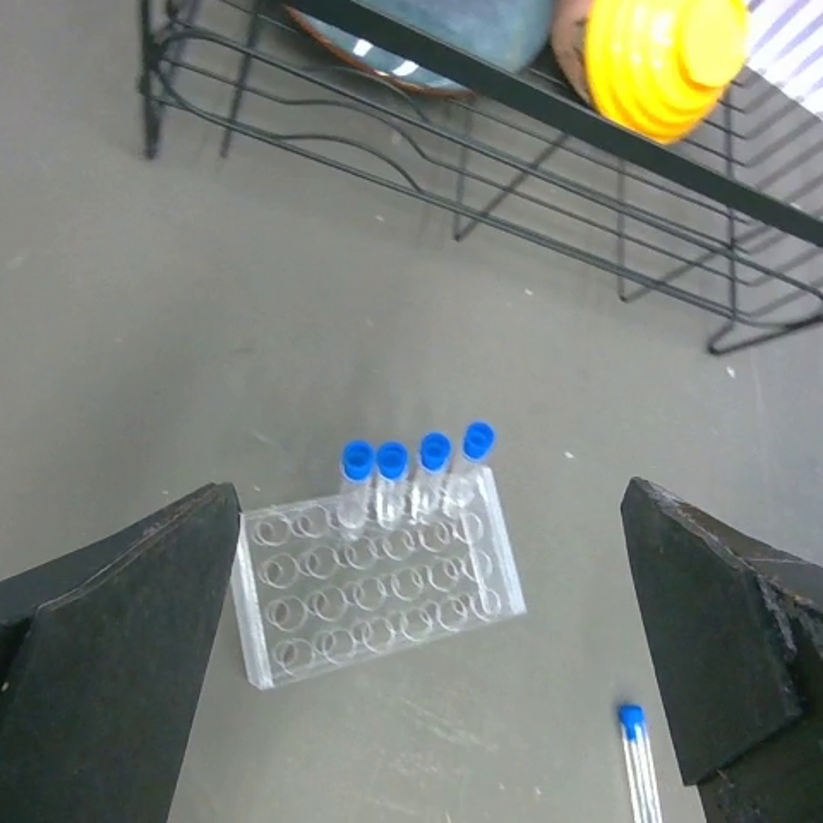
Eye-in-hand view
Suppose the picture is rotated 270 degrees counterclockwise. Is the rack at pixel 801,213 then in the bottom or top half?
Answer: bottom
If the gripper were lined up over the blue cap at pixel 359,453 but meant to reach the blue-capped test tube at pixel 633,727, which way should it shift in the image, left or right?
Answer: right
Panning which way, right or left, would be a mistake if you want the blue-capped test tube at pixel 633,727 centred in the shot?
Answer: left
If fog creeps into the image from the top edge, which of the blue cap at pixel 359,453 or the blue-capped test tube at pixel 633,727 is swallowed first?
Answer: the blue cap
